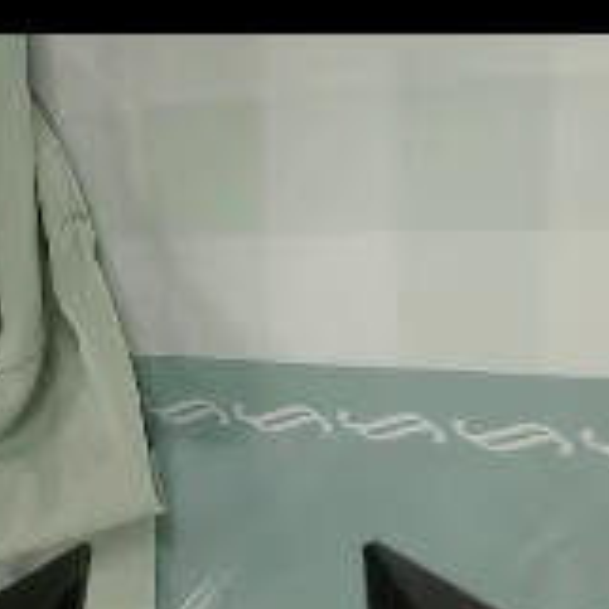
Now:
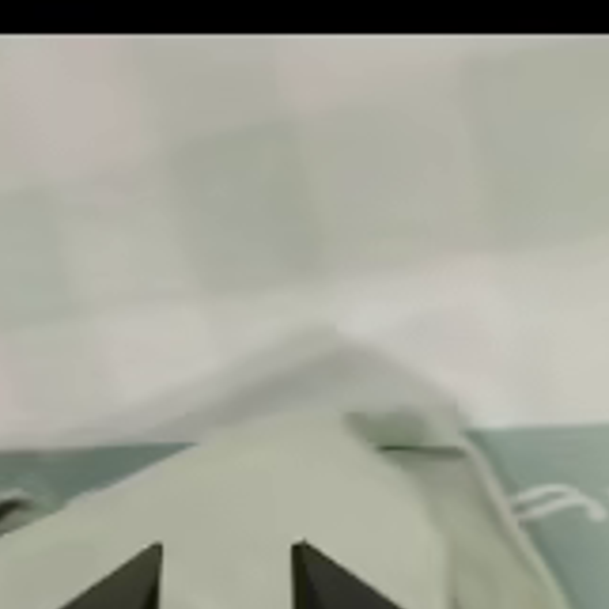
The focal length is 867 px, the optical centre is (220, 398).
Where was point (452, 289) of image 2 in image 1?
[354, 251]
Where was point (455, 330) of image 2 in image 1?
[353, 284]
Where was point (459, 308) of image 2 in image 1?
[358, 267]
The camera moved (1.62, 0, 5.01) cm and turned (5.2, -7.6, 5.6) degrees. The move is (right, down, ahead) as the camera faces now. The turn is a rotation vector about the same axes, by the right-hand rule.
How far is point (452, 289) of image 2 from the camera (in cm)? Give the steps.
Match in image 1: (354, 251)
Lens distortion: small
With the camera's turn undone = (354, 251) rotated by (-5.2, 7.6, -5.6) degrees = (461, 310)
Shift in y = 310 − 289 = 21 px
Pixels from centre = 310 − 398 = -88 px
Depth = (focal length × move down − pixels from centre × move ahead) ÷ shift = (867 × 0 − (-88) × 5.01) ÷ 21 = (0 − (-440.88)) ÷ 21 = 440.88 ÷ 21 = 21.0 cm
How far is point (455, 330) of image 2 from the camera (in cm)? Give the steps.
Match in image 1: (353, 284)
Lens distortion: small
With the camera's turn undone = (353, 284) rotated by (-5.2, 7.6, -5.6) degrees = (464, 343)
Shift in y = 343 − 330 = 13 px
Pixels from centre = 343 − 398 = -55 px
Depth = (focal length × move down − pixels from centre × move ahead) ÷ shift = (867 × 0 − (-55) × 5.01) ÷ 13 = (0 − (-275.55)) ÷ 13 = 275.55 ÷ 13 = 21.2 cm
